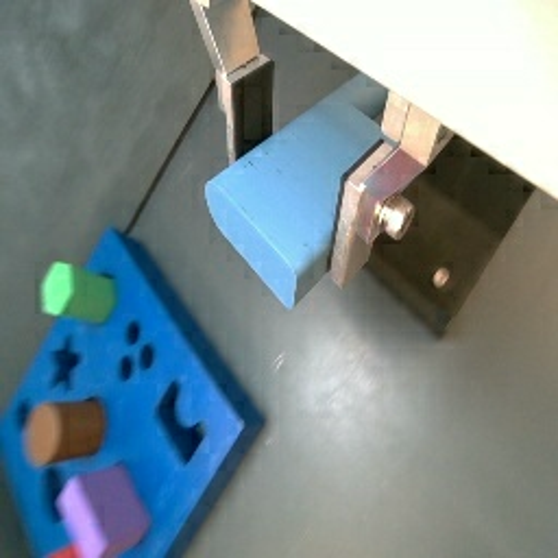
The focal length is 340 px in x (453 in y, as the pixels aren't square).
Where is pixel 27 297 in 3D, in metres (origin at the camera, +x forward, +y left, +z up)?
(0.406, 0.295, -0.015)

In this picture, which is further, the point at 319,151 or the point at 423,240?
the point at 423,240

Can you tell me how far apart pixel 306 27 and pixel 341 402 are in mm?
256

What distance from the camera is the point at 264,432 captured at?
32.2cm

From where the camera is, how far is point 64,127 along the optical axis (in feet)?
1.228

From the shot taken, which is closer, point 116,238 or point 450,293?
point 450,293

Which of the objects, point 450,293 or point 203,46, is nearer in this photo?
point 450,293

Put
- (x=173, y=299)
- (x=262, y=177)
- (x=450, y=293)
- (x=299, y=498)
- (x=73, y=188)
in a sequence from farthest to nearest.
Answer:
1. (x=73, y=188)
2. (x=173, y=299)
3. (x=299, y=498)
4. (x=450, y=293)
5. (x=262, y=177)

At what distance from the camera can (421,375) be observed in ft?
0.918

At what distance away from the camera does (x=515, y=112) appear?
6.0 centimetres

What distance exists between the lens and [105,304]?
0.342 m

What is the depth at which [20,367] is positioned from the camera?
42.3 centimetres

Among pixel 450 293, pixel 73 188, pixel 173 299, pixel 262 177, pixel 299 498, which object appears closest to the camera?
pixel 262 177

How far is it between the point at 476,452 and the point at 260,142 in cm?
23.8

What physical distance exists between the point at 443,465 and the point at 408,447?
2.6cm

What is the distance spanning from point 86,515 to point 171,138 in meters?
0.303

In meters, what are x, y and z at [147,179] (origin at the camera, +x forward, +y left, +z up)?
(0.411, 0.152, 0.092)

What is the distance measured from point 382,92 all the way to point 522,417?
0.207 meters

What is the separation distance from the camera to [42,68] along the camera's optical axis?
35.6cm

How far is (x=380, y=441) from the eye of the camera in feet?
0.932

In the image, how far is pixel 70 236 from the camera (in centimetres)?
40.3

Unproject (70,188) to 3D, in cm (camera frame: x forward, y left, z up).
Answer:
(39.1, 23.3, 8.0)

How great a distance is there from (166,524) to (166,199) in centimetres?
26.3
